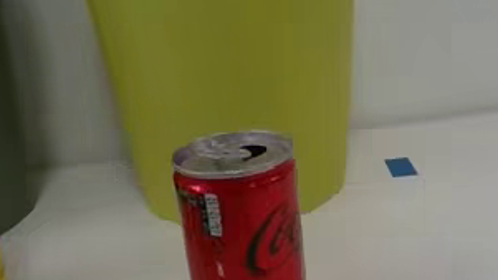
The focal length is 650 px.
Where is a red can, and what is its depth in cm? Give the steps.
Position in the image: (244, 254)
Edges: (187, 261), (301, 251)
Apparent size = √((301 − 187)² + (261 − 251)²) = 114 px
True size ≈ 4.9 cm
Distance from the camera = focal length × true size ÷ apparent size = 650 × 4.9 ÷ 114 = 27.9 cm
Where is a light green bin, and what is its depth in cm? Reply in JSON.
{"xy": [224, 7], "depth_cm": 37.2}
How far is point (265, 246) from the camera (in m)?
0.263
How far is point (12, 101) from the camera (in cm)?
48.9
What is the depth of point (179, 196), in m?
0.271
